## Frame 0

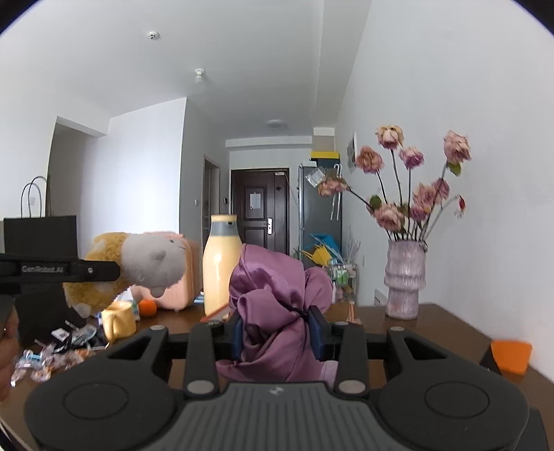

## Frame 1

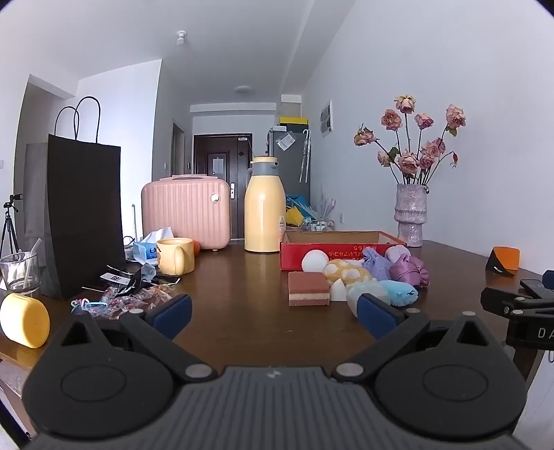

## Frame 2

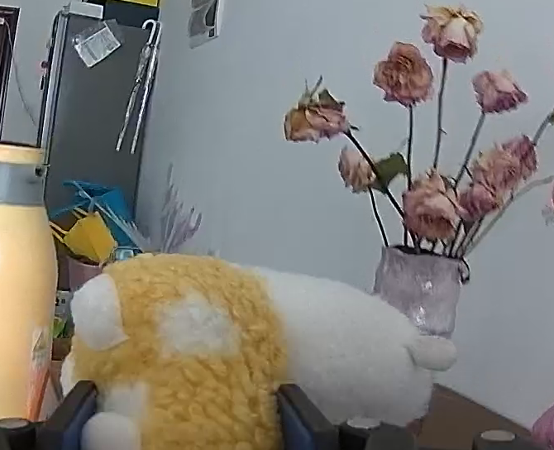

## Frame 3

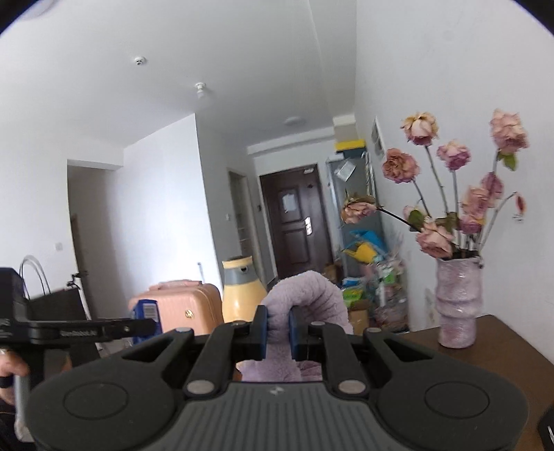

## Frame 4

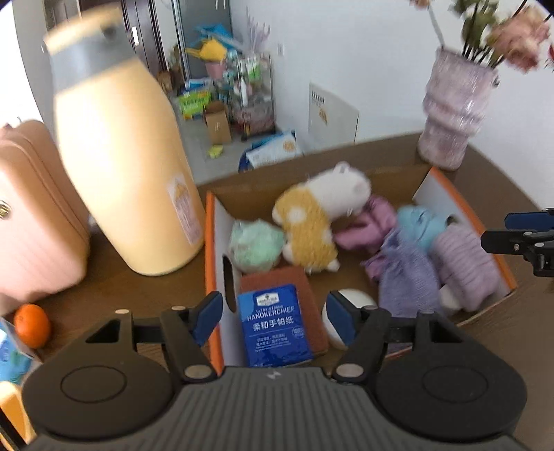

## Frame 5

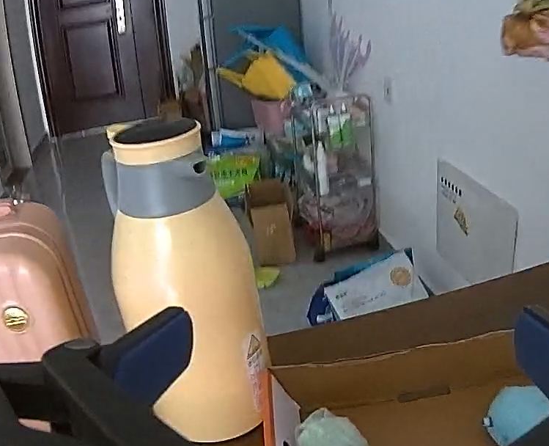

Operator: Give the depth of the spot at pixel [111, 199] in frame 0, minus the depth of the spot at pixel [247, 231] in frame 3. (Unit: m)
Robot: -1.39m
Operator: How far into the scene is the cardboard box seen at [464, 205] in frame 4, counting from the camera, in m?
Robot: 0.28m
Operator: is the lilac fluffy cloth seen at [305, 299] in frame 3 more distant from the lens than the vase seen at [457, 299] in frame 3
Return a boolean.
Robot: false
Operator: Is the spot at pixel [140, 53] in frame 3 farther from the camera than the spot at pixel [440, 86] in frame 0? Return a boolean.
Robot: true
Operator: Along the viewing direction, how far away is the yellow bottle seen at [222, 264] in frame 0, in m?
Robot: 0.75m
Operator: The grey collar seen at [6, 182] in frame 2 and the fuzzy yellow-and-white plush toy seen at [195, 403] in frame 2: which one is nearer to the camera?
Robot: the fuzzy yellow-and-white plush toy
